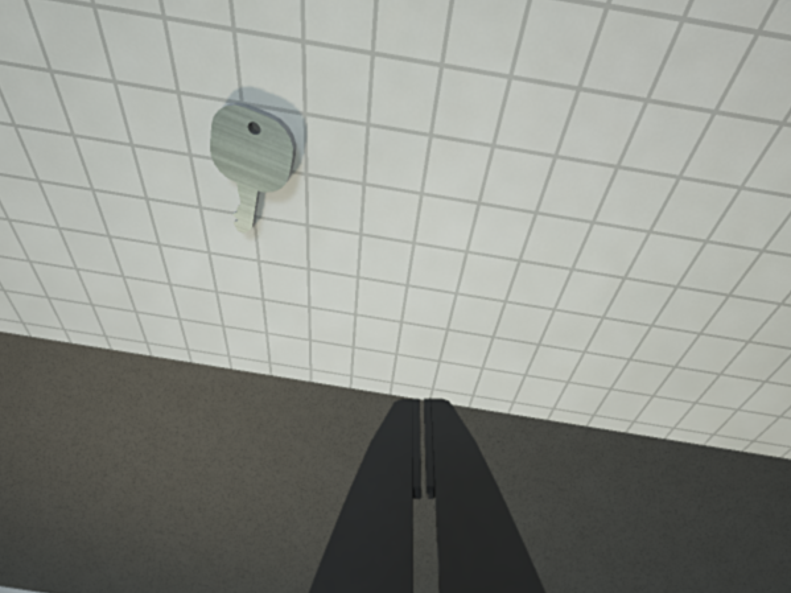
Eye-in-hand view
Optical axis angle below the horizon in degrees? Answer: Around 51°.
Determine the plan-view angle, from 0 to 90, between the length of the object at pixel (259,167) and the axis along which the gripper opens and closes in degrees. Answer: Around 68°.
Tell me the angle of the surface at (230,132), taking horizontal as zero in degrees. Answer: Around 0°.
